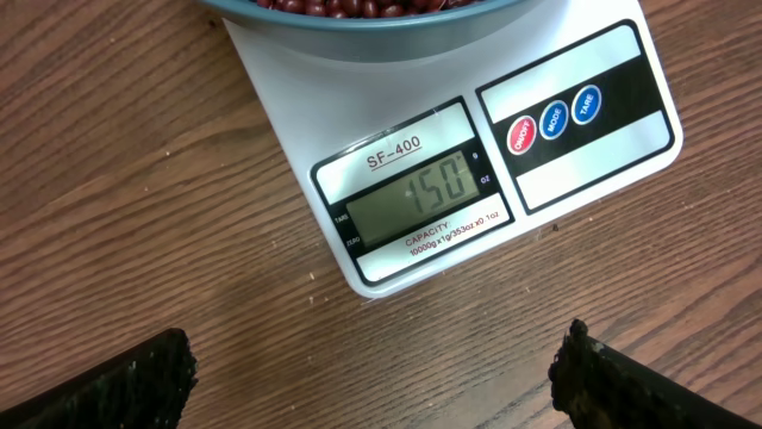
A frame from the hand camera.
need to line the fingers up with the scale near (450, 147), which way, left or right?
right
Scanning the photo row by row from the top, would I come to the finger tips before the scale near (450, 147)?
no
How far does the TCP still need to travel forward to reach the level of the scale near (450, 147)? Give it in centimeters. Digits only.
8.2
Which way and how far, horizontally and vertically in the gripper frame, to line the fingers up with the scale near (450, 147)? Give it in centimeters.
right: 2.8 and up: 2.8
